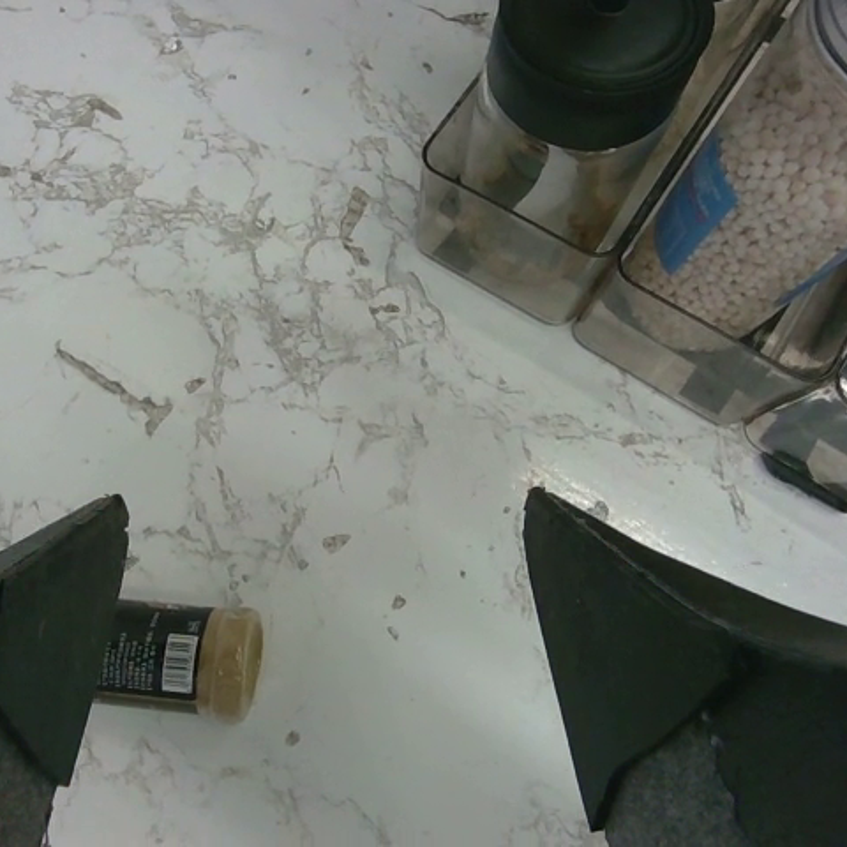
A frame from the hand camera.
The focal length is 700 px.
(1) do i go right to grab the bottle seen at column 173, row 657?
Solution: no
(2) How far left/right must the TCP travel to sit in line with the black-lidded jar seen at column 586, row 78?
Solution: With respect to the gripper tips, the lateral displacement of the black-lidded jar seen at column 586, row 78 is 2.9 inches right.
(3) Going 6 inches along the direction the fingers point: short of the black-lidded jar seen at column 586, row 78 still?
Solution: no
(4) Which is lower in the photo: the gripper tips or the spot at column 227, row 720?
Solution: The spot at column 227, row 720 is lower in the photo.
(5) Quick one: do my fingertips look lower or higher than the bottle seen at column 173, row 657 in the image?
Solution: In the image, the fingertips appear higher than the bottle seen at column 173, row 657.
